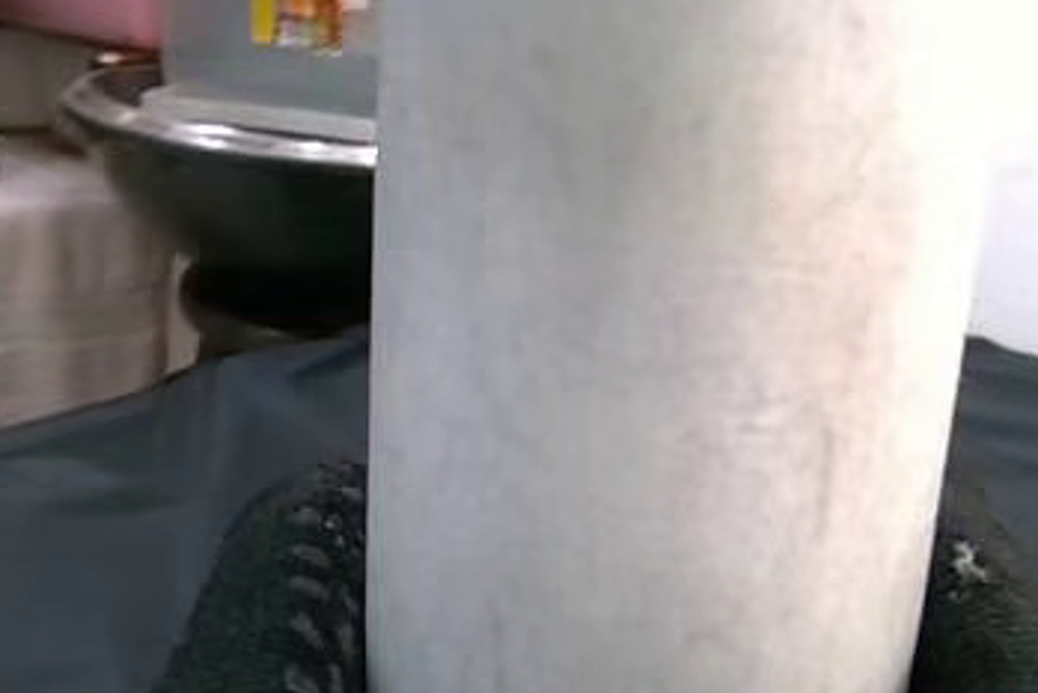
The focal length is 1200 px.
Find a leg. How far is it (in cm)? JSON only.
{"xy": [649, 408], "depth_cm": 5.7}
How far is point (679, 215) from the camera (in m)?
0.06
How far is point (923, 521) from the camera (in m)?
0.07
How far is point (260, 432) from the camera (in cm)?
47.4
